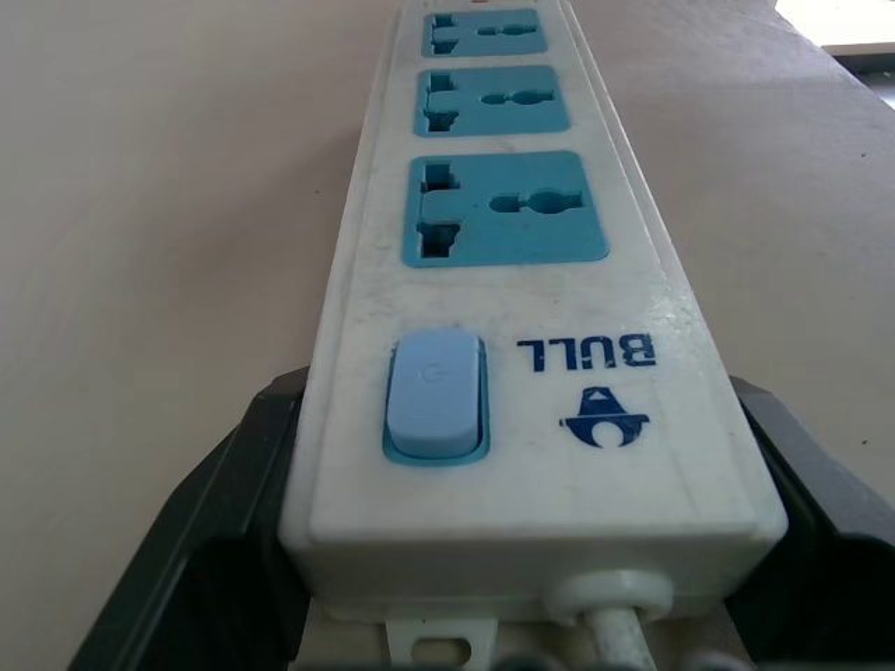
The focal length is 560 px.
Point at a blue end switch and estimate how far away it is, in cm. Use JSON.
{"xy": [435, 396], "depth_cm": 6.5}
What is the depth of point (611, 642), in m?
0.064
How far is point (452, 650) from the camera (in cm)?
7.8
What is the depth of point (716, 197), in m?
0.156
